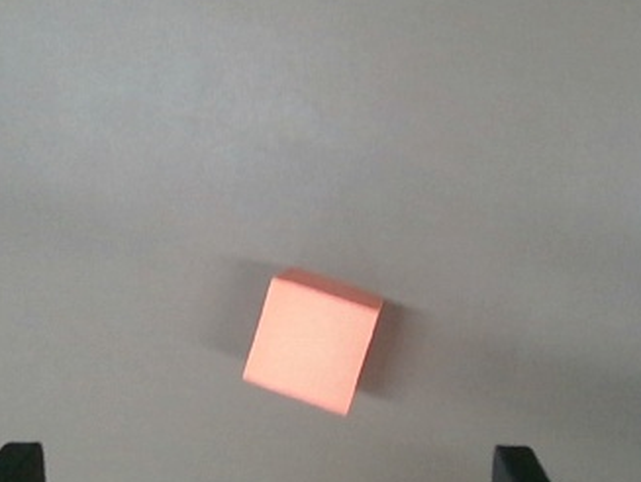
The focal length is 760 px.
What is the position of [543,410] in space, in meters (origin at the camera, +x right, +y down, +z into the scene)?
(0.137, 0.104, 0.471)

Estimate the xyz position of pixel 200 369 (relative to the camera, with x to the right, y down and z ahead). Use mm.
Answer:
(-77, 83, 497)

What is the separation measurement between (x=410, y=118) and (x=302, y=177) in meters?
0.08

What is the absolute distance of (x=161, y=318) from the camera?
49.7 centimetres

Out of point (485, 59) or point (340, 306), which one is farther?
point (485, 59)

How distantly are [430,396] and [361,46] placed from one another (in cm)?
22.2

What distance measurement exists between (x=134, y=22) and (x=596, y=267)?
12.85 inches

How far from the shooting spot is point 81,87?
489mm

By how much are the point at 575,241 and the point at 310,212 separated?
162mm

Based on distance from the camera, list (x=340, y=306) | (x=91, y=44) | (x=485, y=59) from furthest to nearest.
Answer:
1. (x=91, y=44)
2. (x=485, y=59)
3. (x=340, y=306)

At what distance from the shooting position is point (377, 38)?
462mm

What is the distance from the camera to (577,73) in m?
0.45

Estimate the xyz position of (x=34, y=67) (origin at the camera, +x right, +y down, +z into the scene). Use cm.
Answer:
(-18.8, -11.4, 49.1)

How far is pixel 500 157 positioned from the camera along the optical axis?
1.507 feet

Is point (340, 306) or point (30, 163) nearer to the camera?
point (340, 306)

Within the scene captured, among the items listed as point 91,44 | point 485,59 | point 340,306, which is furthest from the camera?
point 91,44

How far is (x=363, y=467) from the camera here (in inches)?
19.27

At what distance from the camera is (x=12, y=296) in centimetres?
50.9

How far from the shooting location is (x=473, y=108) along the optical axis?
0.46 meters

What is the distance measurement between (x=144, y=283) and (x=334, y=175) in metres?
0.14

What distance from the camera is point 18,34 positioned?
1.610ft

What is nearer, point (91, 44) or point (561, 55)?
point (561, 55)

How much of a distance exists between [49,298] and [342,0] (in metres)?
0.27
